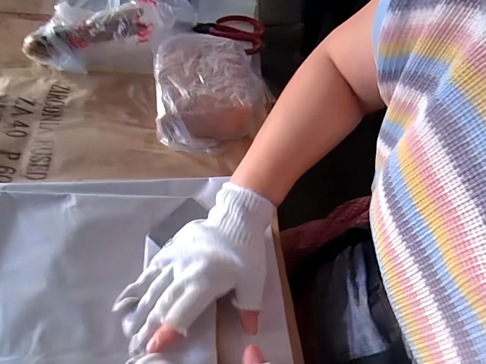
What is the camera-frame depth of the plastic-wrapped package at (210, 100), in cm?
45.4
